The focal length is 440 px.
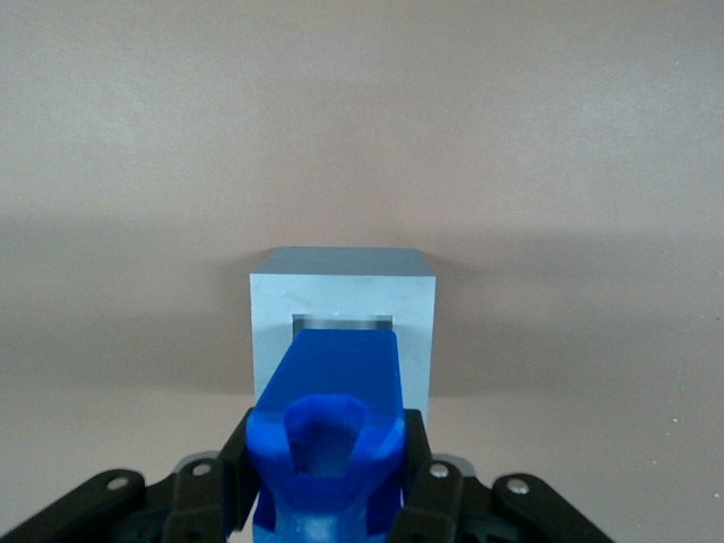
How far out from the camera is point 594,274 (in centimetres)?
29.9

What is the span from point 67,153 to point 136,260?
3.04 inches

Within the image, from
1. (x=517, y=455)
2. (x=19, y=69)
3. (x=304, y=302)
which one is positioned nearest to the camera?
(x=304, y=302)

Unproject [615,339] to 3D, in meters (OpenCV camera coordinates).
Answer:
(0.179, 0.049, 0.311)

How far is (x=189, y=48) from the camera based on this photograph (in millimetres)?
259

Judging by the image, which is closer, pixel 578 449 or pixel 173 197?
pixel 173 197

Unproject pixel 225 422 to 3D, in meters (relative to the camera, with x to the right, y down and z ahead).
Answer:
(-0.102, 0.109, 0.314)

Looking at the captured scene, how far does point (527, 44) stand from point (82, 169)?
0.947ft

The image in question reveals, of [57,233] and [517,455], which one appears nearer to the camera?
[57,233]

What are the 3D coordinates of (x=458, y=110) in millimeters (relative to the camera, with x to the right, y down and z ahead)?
(57, -102, 273)

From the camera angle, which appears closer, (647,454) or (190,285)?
(190,285)

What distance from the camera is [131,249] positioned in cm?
28.5

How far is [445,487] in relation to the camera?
0.099 m

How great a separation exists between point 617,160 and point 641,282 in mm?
87

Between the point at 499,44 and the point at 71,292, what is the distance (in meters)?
0.319

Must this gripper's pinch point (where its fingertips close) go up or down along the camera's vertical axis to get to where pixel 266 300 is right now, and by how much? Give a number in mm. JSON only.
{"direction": "up", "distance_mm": 39}

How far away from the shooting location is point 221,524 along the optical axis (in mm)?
82

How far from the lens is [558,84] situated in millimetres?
271

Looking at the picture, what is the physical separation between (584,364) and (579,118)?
0.562 ft

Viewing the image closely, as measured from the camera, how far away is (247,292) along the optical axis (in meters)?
0.294

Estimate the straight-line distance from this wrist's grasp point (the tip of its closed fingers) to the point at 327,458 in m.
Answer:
0.024

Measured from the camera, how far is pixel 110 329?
0.296 m

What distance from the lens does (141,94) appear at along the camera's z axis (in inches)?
10.40

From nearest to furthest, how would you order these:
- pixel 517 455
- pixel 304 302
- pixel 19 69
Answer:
1. pixel 304 302
2. pixel 19 69
3. pixel 517 455

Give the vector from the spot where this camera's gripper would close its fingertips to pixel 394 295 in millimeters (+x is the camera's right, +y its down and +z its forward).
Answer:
(23, -42, 62)

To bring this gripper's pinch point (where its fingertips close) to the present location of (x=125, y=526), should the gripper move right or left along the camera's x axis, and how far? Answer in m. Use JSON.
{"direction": "left", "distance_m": 0.043}

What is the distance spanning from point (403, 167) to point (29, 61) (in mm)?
233
